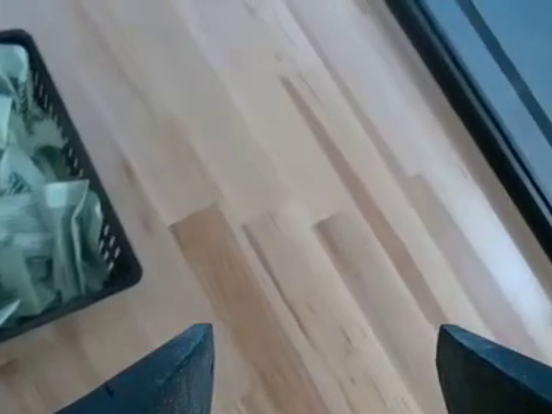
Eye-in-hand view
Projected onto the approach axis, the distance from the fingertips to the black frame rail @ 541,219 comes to 29 centimetres.
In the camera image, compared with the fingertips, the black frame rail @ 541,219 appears higher.
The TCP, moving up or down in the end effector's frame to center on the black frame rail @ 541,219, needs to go 5 centimetres down.
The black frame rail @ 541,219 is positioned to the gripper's right.
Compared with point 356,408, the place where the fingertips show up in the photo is higher.
